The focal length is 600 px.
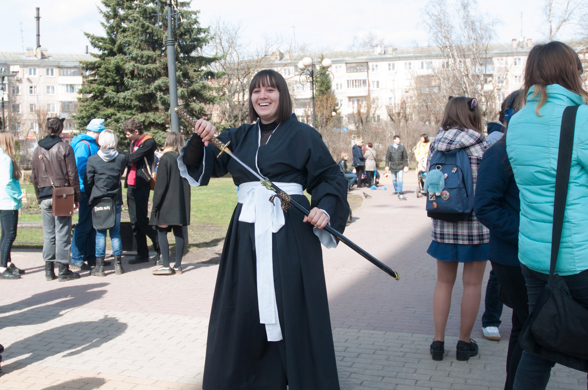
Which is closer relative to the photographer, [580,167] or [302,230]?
[580,167]

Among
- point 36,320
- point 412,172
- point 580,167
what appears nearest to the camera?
point 580,167

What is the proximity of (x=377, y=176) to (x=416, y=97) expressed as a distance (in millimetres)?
33189

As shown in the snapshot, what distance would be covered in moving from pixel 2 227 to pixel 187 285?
8.29 feet

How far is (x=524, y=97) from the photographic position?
3256 mm

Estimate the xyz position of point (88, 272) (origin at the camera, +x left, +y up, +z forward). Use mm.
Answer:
(2866, -1081, 8144)

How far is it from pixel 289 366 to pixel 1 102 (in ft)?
99.9

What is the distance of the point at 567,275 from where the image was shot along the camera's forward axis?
2757 mm

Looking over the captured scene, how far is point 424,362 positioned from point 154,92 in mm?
28604

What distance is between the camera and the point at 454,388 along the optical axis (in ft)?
13.3

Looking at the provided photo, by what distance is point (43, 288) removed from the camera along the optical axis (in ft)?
23.7

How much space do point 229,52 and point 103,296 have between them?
36129 millimetres

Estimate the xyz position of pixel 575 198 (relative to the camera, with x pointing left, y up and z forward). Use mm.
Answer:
(-1234, -14, 2740)

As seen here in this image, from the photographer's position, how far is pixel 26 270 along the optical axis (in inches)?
327

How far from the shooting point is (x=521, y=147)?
2880 millimetres

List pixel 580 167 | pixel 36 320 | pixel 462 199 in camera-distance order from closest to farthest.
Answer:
pixel 580 167, pixel 462 199, pixel 36 320

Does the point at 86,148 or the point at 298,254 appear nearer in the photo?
the point at 298,254

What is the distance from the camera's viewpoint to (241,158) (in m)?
3.59

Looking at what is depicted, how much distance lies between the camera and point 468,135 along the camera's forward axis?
4.54 metres

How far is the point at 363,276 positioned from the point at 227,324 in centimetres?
458

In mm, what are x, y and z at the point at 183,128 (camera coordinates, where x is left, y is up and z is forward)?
(6201, 3775, 33110)

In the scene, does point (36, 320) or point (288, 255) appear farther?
point (36, 320)

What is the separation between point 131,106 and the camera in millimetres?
31251
